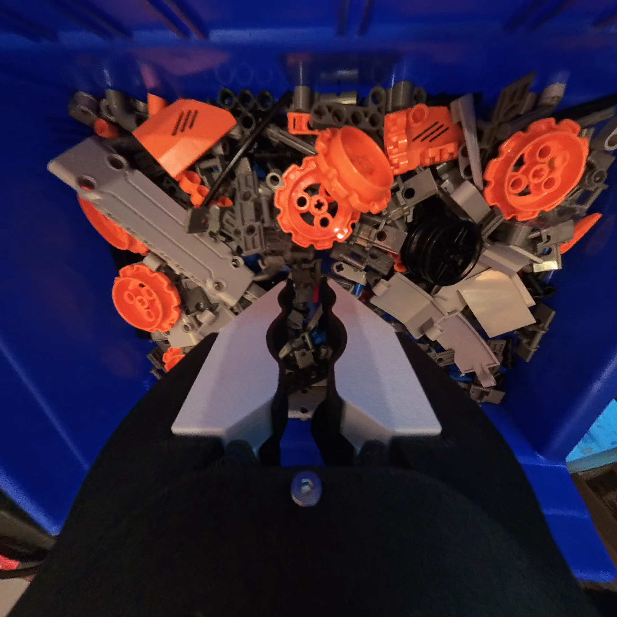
Operator: Need the camera-distance difference: the blue bin at pixel (50, 300) minus pixel (123, 73). Answer in inches. Digits only.
Robot: 1.0
Operator: Which is at less depth: pixel (89, 394) or pixel (487, 393)?
Robot: pixel (89, 394)
Operator: How much distance separates the camera from pixel (517, 320) (inches)? Digits only.
Robot: 5.8
Operator: How far does the camera sit from pixel (300, 482) (inches)? Digits only.
Robot: 2.0
Operator: Taking 10in as the threshold, is pixel (572, 100) beyond it from the camera? Return a boolean.
Robot: False
Operator: What's the distance to pixel (524, 461) from the camera position (inches)? Digits only.
Robot: 6.3
